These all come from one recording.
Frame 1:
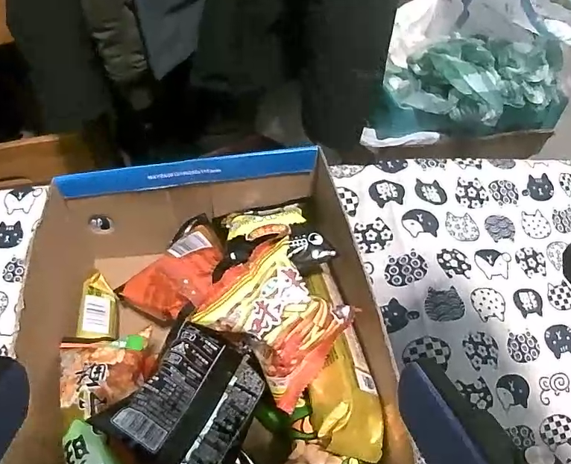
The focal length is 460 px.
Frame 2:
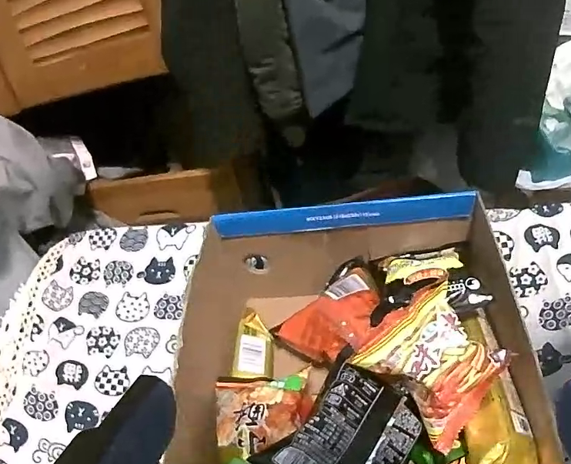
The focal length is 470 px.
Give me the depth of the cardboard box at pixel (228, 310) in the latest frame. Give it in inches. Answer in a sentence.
It's 15.8 inches away.
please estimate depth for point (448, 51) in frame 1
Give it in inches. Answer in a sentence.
The camera is 22.1 inches from point (448, 51) in frame 1.
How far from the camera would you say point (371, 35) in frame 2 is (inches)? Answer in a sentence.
Point (371, 35) in frame 2 sits about 23.4 inches away.
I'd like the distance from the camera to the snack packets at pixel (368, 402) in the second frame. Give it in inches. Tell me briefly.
10.8 inches from the camera.
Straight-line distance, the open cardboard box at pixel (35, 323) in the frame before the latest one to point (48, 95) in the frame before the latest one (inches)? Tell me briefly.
Around 16.8 inches, point to point.
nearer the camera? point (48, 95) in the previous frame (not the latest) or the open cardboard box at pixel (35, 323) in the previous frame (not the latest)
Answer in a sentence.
The open cardboard box at pixel (35, 323) in the previous frame (not the latest) is nearer the lens.
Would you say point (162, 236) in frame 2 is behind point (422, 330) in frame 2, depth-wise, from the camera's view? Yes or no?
yes
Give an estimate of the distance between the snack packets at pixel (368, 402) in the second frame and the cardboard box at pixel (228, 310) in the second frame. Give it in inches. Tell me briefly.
Straight line: 6.6 inches.
